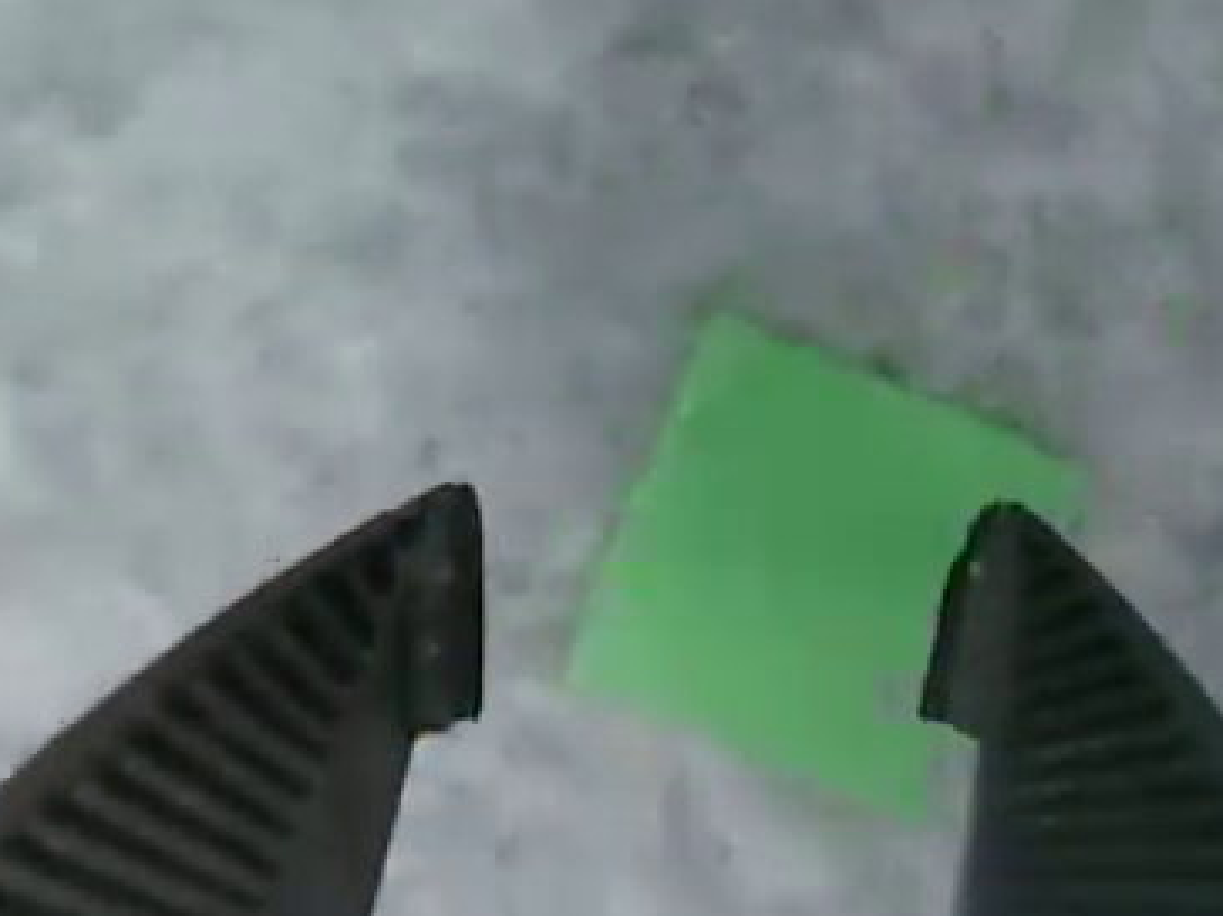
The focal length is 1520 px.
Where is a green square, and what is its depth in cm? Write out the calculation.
Location: (763, 604)
Edge pixels: (746, 755), (901, 389)
Size in pixels = sqrt((901 - 746)^2 + (755 - 389)^2) = 397 px
True size ≈ 3.5 cm
Depth = focal length * true size / size in pixels = 1520 * 3.5 / 397 = 13.4 cm
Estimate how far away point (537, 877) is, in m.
0.147
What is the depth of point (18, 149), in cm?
14.0
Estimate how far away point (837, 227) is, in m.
0.139
